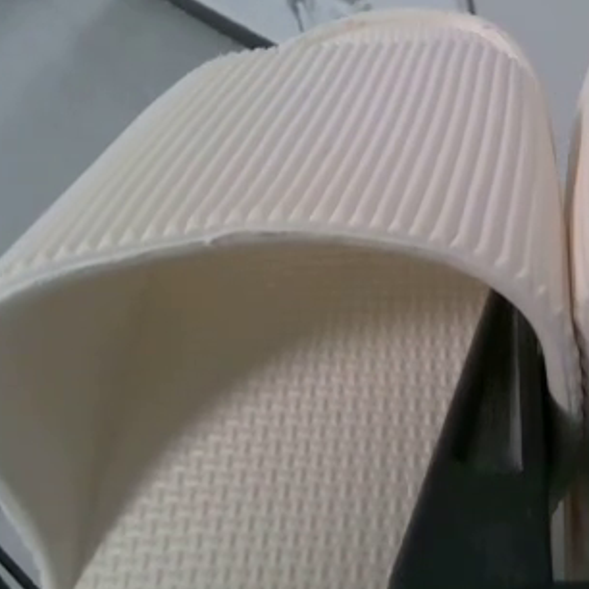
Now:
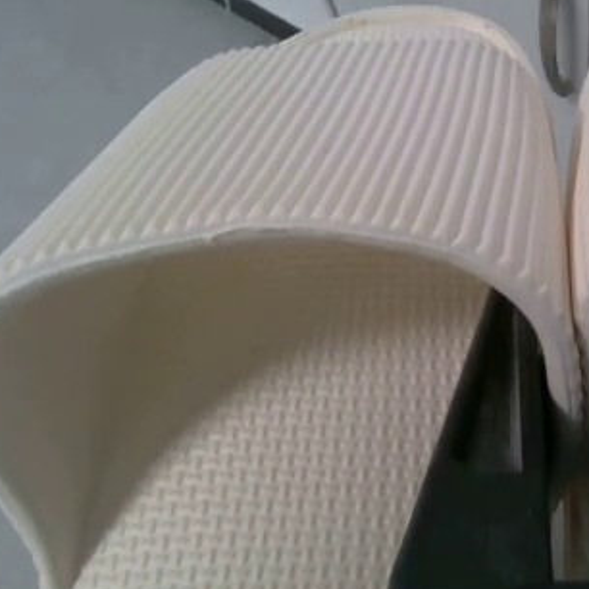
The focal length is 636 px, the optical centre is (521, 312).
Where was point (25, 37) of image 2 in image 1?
[97, 129]
